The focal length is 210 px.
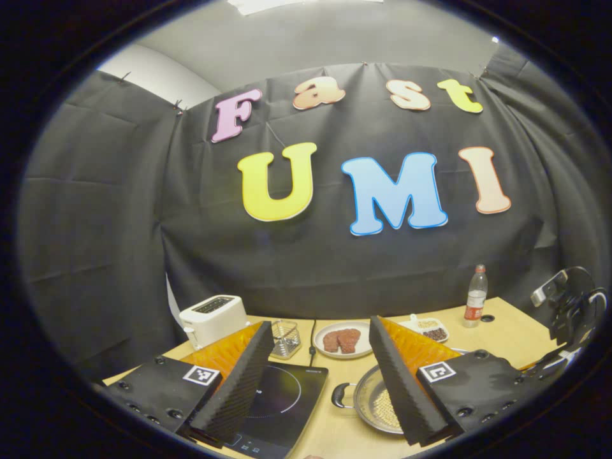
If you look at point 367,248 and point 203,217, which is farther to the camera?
point 203,217

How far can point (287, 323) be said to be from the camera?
1.975 ft

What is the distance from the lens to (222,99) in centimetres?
91.6

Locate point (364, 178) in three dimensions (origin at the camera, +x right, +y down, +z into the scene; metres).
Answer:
(0.213, -0.216, 0.709)

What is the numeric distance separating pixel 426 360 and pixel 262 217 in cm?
78.1

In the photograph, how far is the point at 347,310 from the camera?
72.4 centimetres

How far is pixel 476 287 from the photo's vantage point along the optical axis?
1.394 feet

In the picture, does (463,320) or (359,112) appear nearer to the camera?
(463,320)

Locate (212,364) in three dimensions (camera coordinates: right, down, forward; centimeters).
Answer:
(-5.2, 8.2, 7.8)

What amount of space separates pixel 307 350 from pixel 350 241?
0.449 m

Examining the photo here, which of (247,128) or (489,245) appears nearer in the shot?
(489,245)

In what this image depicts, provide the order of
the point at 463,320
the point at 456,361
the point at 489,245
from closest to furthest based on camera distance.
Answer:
the point at 456,361
the point at 463,320
the point at 489,245

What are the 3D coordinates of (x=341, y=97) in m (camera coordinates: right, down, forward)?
(0.152, -0.689, 0.739)

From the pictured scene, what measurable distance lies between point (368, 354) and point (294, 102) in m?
1.168

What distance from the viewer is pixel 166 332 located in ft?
2.353

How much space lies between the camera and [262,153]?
2.691 feet

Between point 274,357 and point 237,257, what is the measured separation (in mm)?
494

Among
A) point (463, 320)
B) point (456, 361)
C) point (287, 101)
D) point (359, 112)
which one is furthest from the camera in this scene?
point (287, 101)

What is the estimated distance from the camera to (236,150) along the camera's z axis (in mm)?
856

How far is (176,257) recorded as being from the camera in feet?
3.003

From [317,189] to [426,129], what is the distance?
0.553 m

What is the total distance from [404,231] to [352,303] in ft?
1.198

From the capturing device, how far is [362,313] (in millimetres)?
709
